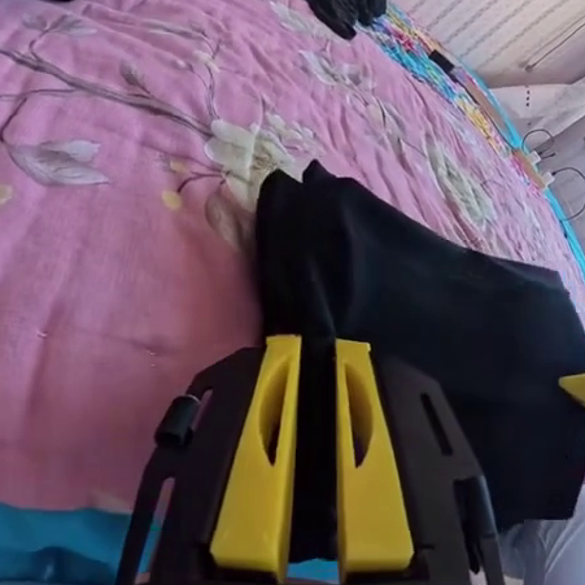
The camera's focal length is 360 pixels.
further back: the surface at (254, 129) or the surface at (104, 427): surface at (254, 129)
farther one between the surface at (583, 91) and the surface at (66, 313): surface at (583, 91)
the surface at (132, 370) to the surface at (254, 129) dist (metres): 0.231
